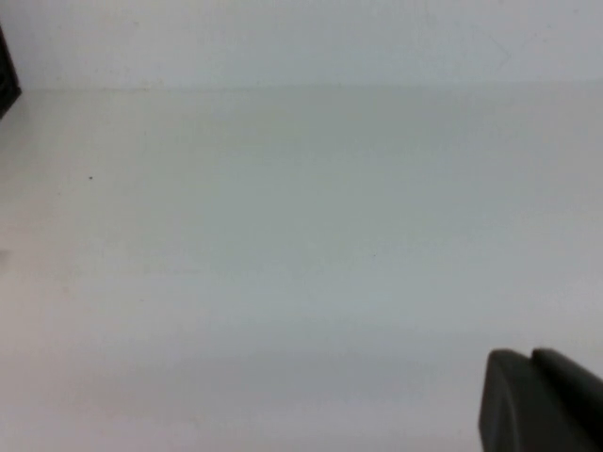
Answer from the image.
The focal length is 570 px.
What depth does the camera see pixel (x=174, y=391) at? It's roughly 27.9 centimeters from the lens.
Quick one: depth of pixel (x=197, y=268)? The camera is 34.6 centimeters from pixel (x=197, y=268).
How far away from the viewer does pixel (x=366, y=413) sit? Pixel (x=366, y=413) sits about 26.9 centimeters away.
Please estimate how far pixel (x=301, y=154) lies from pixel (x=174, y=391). 22.6 centimeters or so.
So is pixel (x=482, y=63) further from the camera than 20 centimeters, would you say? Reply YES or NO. YES
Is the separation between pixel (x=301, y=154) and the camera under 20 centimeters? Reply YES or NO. NO
